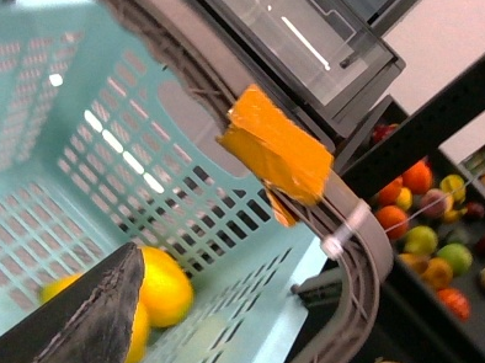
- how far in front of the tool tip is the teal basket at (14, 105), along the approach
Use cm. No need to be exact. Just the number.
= 28
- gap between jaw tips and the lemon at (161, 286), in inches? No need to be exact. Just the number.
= 14
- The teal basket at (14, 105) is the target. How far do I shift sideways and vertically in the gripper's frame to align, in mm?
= 233 left / 88 down
